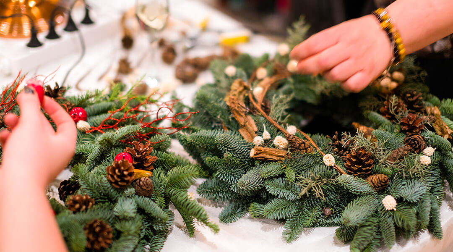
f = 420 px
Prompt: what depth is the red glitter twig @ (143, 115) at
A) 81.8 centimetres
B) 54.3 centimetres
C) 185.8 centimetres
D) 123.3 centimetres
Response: B

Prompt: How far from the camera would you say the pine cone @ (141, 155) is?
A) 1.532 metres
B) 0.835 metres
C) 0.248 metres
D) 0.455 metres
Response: D

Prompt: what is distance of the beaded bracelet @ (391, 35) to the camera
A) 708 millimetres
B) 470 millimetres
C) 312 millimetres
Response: B

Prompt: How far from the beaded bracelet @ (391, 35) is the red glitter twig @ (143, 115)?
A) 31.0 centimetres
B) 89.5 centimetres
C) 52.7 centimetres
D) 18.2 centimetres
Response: A

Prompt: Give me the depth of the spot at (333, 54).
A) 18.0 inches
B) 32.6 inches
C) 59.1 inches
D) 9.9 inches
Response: A

